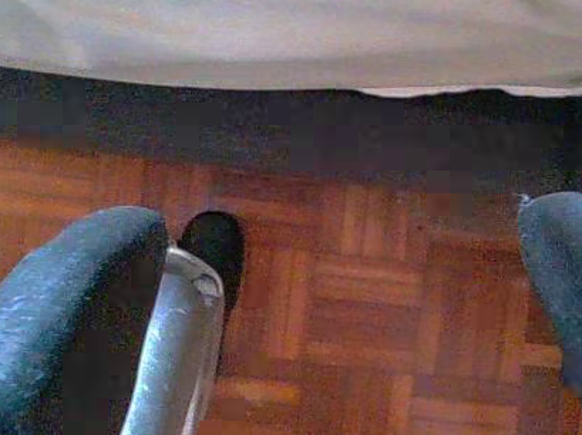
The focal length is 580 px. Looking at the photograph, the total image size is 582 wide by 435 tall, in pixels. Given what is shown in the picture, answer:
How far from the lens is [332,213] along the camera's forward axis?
679 mm

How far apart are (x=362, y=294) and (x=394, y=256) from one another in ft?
0.196

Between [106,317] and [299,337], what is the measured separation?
2.071 feet

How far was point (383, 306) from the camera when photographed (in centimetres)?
68.5

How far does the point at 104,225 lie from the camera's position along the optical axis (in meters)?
0.088

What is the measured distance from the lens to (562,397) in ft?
2.267

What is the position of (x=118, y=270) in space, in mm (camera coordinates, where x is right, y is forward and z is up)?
(-23, 80, -7)

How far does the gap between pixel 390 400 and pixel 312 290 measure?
0.163m

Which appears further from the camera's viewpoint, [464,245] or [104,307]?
[464,245]

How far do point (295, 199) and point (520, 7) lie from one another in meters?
0.464

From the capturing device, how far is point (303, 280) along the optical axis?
2.252ft

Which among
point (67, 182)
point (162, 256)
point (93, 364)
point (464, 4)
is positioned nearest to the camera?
point (93, 364)

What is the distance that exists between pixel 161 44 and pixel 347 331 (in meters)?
0.492

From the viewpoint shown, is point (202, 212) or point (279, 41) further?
point (202, 212)

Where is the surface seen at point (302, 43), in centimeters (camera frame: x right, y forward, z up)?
(0.5, 25.7, 7.9)

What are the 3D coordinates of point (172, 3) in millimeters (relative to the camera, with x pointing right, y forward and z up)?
(-51, 248, 92)

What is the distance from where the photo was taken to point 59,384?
0.065 m

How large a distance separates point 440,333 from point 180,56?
0.522 meters

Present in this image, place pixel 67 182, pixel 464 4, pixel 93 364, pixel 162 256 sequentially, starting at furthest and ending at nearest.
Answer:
pixel 67 182, pixel 464 4, pixel 162 256, pixel 93 364

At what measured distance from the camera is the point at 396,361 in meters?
0.691

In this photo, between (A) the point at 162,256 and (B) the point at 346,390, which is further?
(B) the point at 346,390

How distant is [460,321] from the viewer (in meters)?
0.684

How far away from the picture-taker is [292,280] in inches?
27.03
